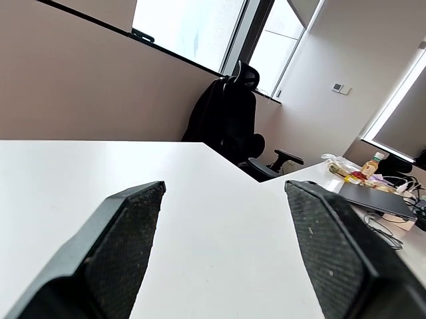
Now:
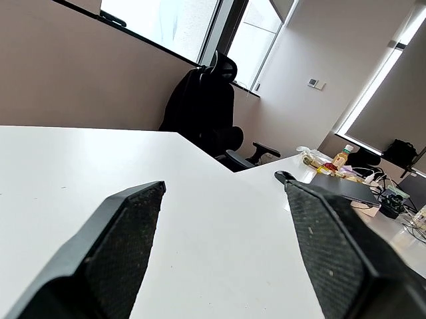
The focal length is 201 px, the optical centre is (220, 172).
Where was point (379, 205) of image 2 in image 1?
[414, 219]
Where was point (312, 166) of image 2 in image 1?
[339, 175]
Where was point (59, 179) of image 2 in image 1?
[102, 191]
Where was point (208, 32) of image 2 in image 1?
[231, 43]
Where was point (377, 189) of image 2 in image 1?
[411, 199]
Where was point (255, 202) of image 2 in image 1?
[283, 214]
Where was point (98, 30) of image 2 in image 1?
[130, 47]
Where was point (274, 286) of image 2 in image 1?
[309, 305]
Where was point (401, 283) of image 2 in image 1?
on the gripper
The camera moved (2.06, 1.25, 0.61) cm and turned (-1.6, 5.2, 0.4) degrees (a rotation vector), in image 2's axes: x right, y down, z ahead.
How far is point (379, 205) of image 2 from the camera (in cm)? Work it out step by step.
In image 1: (414, 219)
Lens distortion: small
Without the rotation = (414, 219) rotated by (1.6, -5.2, -0.4) degrees = (381, 209)
Parallax in y = 209 − 205 = 4 px, too small to triangulate
Depth by eye ≈ 70.0 cm
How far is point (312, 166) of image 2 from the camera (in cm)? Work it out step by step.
In image 1: (339, 175)
Lens distortion: small
Without the rotation = (339, 175) rotated by (1.6, -5.2, -0.4) degrees = (316, 169)
Parallax in x = 316 − 312 = 4 px, too small to triangulate
Depth by eye ≈ 112.4 cm
